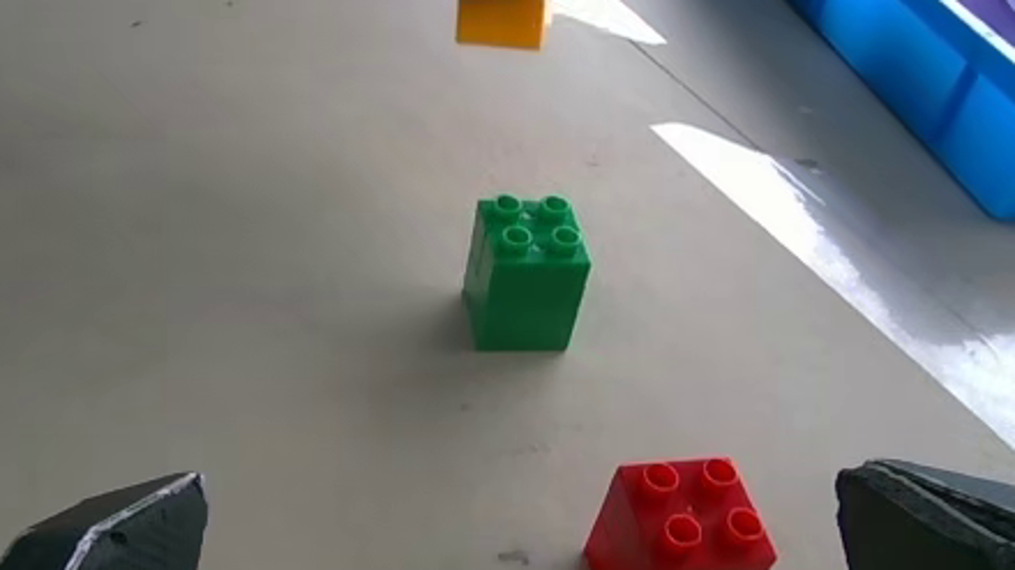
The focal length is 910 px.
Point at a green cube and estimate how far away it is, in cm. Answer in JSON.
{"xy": [531, 257], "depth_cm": 26.9}
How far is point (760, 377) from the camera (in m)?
0.293
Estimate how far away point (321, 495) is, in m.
0.245
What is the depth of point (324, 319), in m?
0.291
